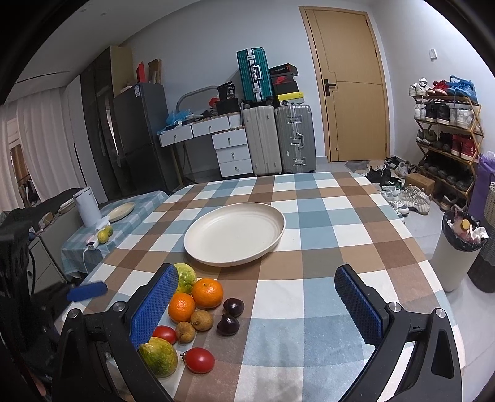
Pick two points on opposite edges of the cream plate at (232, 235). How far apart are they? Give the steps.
Real span ≈ 20.0 cm
Edges: (184, 246), (285, 223)
Span in pixels = √((285 - 184)² + (246 - 223)²) = 104 px
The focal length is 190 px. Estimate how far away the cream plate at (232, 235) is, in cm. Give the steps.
Depth = focal length · real span / span in pixels = 190 · 20.0 / 104 = 36.5 cm
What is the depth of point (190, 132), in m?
1.98
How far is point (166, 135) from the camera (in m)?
2.05
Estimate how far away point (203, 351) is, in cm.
16.1
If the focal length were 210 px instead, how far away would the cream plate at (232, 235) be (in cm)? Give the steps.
Depth = focal length · real span / span in pixels = 210 · 20.0 / 104 = 40.4 cm
